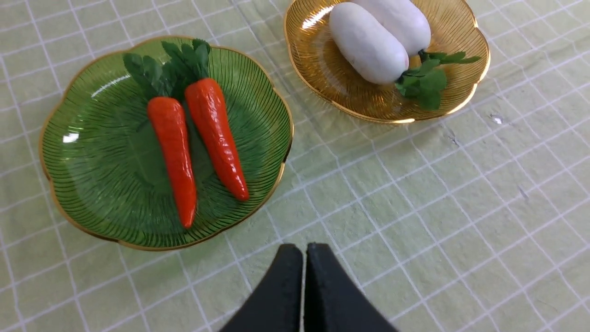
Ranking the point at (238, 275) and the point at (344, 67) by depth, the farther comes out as the point at (344, 67).
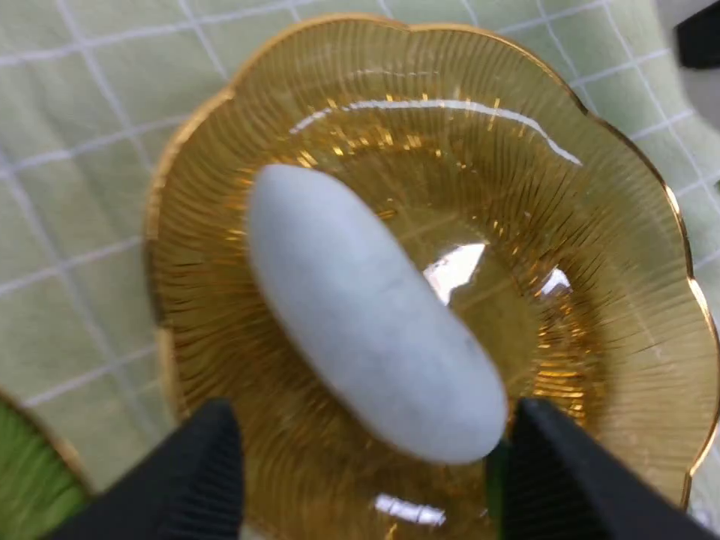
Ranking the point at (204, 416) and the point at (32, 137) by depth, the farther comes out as the point at (32, 137).
